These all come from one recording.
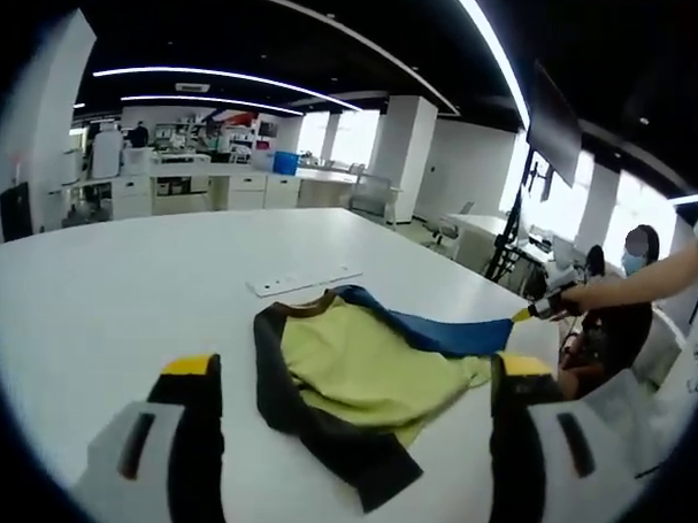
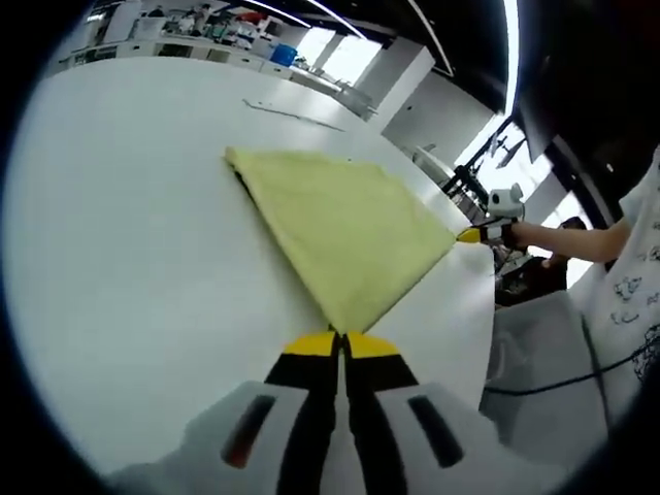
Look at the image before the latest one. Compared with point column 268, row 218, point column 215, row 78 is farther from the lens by 282 cm.
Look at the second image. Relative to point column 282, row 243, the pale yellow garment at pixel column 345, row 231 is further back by 5 cm.
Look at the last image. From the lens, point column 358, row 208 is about 26 cm away.
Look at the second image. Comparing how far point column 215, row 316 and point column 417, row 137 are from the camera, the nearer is point column 215, row 316.
